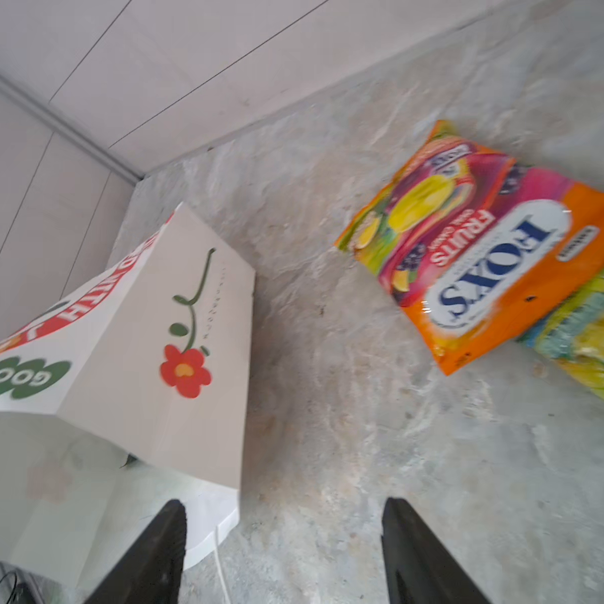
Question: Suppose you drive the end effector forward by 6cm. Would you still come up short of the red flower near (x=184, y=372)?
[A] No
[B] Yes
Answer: B

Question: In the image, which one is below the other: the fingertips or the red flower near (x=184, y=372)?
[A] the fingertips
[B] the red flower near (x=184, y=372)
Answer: A

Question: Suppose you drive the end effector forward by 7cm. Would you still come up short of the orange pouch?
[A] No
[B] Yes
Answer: B

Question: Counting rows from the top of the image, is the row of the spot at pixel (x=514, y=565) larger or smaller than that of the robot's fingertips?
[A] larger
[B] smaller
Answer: A

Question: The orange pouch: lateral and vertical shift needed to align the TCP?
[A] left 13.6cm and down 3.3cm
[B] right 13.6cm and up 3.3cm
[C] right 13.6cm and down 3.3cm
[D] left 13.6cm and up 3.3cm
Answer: B

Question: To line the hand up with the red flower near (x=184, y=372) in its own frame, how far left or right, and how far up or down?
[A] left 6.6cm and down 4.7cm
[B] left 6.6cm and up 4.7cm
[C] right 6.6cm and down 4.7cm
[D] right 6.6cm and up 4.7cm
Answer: A

